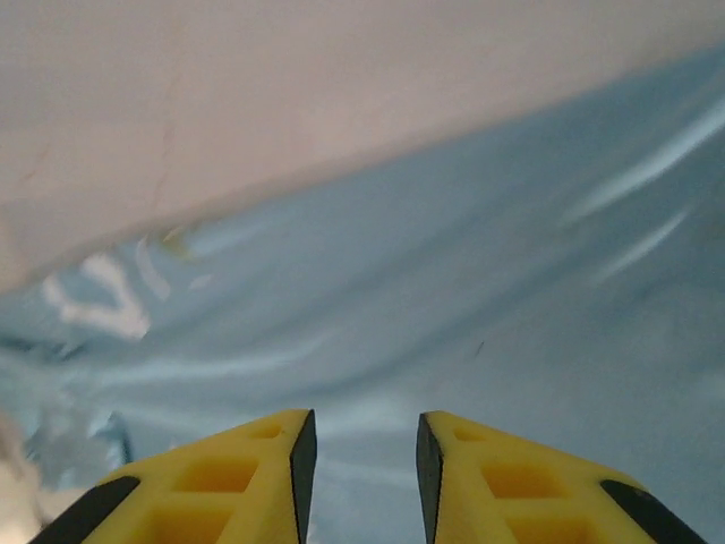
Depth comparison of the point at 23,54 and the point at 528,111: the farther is the point at 23,54.
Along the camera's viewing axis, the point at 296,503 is 2.9 inches out.
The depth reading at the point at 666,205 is 4.4 inches.
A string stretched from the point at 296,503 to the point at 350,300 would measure 4.4 inches.
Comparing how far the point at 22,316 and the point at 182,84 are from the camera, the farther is the point at 22,316.
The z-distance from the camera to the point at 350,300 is 7.1 inches.
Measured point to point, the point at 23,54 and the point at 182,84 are 5.5 inches apart.
